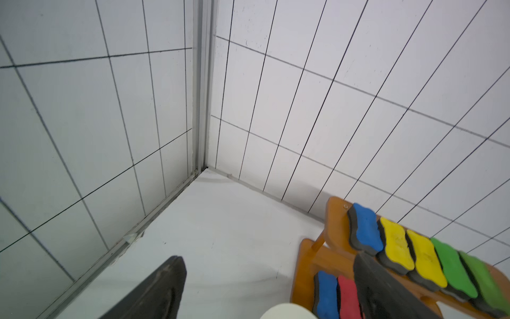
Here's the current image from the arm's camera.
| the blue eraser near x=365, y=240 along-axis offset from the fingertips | 11.3 centimetres. |
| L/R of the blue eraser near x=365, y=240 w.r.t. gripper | Right. |
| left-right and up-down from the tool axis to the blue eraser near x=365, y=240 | Right 14.1 centimetres; down 11.8 centimetres. |
